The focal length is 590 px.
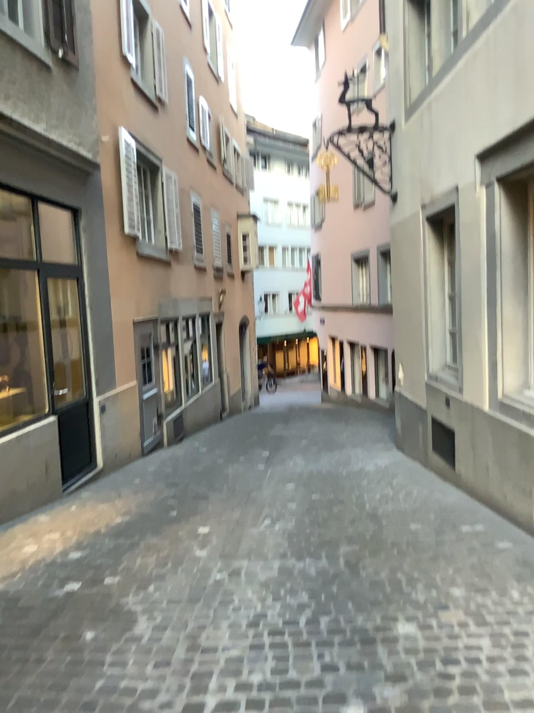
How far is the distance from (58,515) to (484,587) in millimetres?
3208

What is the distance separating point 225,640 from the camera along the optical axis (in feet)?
9.20

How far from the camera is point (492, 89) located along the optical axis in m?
4.39

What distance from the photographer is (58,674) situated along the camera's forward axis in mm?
2619

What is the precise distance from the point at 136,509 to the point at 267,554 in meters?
1.41

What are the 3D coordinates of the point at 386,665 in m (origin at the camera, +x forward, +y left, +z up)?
(2.51, -0.51, -1.35)

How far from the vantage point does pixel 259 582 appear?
3461 millimetres

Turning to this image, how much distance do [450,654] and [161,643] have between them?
133cm

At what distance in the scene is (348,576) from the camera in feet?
11.4

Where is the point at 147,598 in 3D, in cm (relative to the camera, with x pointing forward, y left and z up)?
(333, 67, -141)

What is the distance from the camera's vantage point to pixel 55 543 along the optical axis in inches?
166

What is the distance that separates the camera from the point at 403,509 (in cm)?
450

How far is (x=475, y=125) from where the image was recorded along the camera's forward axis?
4.68 m

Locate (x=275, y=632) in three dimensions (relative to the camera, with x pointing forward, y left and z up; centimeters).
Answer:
(285, -5, -136)

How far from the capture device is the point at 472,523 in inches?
161
